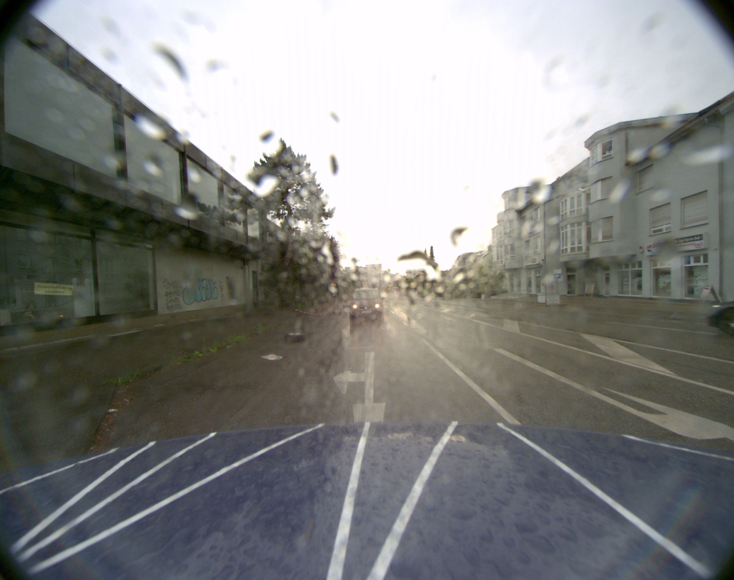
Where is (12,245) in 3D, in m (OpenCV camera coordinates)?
(-8.27, -1.09, 5.98)

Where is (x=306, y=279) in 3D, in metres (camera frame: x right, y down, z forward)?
(-5.59, -1.23, 23.25)

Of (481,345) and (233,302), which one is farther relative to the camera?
(233,302)

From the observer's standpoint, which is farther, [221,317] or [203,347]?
[221,317]

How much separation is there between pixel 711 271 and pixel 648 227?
4.77 m

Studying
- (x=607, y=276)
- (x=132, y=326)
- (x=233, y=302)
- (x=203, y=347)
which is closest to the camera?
(x=203, y=347)

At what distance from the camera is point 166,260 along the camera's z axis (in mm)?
10588

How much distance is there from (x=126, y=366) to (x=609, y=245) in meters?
26.0

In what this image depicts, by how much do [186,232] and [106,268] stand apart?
3229 millimetres

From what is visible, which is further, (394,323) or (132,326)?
(394,323)

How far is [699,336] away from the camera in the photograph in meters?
7.53

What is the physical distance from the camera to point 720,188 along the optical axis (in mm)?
12497

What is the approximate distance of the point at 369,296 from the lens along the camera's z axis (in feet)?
53.4

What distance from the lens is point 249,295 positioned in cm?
1733

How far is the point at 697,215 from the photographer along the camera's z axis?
13.8 m

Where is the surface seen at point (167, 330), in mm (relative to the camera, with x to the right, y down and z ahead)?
(-7765, 1448, 9968)

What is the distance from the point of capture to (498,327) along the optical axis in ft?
33.8

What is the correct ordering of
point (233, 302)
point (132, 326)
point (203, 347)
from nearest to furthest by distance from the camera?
point (203, 347), point (132, 326), point (233, 302)

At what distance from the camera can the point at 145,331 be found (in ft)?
31.1

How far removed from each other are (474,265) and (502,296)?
2720 centimetres

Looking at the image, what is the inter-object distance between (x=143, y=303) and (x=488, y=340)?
1381 cm

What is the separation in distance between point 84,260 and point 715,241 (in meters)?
26.4

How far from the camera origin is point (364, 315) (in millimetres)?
12822
